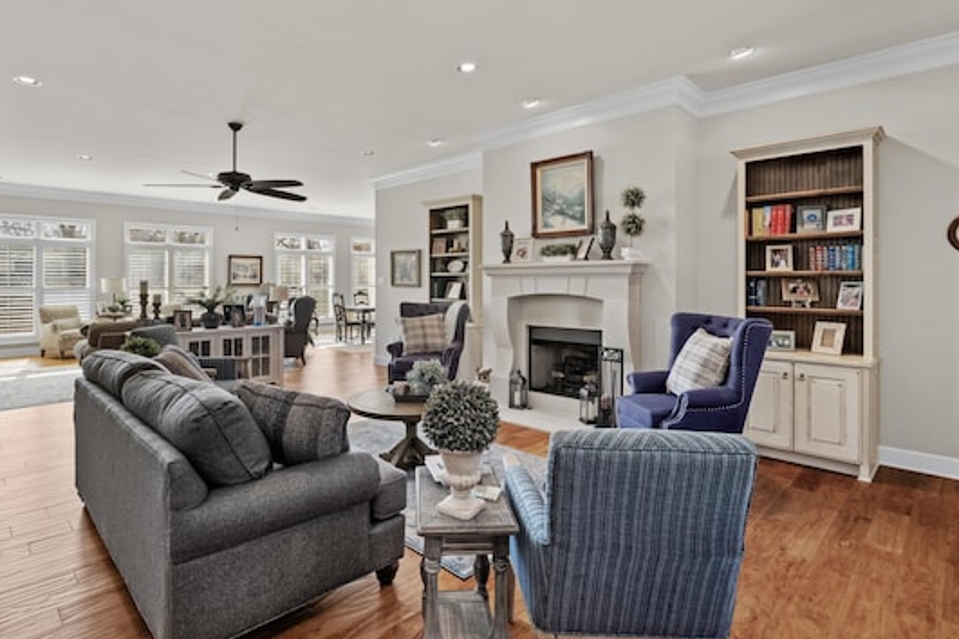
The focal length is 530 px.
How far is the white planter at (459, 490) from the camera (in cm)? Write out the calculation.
Edges: (461, 451), (461, 520)
Physical size ≈ 21.3 cm
Size in the image = 520 - 451 = 69 px
Distance = focal length * physical size / size in the image = 530 * 21.3 / 69 = 163.6 cm
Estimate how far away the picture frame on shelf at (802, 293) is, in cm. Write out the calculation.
Edges: (781, 293), (818, 293)
Physical size ≈ 28.2 cm
Size in the image = 818 - 781 = 37 px
Distance = focal length * physical size / size in the image = 530 * 28.2 / 37 = 403.9 cm
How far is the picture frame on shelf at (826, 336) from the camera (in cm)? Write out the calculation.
Edges: (812, 338), (844, 338)
Physical size ≈ 22.8 cm
Size in the image = 844 - 812 = 32 px
Distance = focal length * physical size / size in the image = 530 * 22.8 / 32 = 377.6 cm
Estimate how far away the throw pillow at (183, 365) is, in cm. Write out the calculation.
Edges: (159, 352), (212, 381)
Physical size ≈ 33.8 cm
Size in the image = sqrt((212 - 159)^2 + (381 - 352)^2) = 60 px
Distance = focal length * physical size / size in the image = 530 * 33.8 / 60 = 298.6 cm
